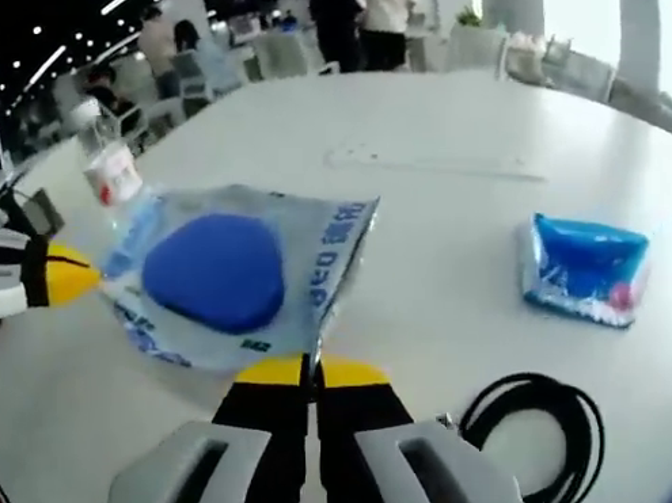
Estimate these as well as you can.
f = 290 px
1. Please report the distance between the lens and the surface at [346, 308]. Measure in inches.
~8.1 in
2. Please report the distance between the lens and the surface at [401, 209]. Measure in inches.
~10.9 in
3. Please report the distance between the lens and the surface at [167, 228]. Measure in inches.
~7.7 in
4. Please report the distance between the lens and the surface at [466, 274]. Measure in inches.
~8.4 in
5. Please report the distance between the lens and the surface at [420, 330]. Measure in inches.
~7.3 in
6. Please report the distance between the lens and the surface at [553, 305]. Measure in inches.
~6.9 in
